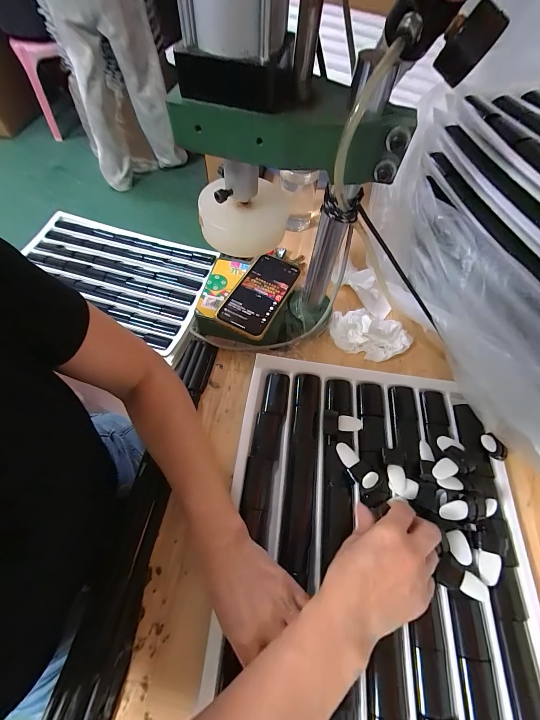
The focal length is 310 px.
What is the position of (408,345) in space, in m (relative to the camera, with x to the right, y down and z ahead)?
(0.216, -0.022, 0.479)

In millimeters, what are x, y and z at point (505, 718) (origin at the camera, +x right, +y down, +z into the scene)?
(216, 328, 281)

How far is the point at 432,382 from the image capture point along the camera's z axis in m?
0.441

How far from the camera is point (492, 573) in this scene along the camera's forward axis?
12.91 inches

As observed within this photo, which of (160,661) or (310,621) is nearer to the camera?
(310,621)

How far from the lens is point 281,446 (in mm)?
396

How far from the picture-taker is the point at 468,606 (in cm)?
31.3

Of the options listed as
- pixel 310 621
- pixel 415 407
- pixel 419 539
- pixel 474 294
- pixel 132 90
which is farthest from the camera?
pixel 132 90

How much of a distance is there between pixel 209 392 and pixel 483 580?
0.380m

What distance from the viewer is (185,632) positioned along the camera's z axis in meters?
0.311

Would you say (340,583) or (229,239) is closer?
(340,583)

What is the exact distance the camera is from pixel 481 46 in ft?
0.646

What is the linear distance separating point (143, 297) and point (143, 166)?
5.717 feet

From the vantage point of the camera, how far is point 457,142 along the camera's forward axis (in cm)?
39.0

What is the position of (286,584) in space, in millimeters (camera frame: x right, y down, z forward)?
(15, 203, 278)

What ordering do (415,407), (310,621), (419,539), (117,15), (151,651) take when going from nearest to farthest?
1. (310,621)
2. (419,539)
3. (151,651)
4. (415,407)
5. (117,15)

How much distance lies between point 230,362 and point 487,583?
15.55 inches

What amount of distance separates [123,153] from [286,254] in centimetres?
170.1

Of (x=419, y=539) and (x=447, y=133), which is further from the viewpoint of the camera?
(x=447, y=133)

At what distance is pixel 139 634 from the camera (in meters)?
0.312

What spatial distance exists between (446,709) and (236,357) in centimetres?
43.0

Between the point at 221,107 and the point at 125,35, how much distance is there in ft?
6.093

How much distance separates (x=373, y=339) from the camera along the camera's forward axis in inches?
18.98
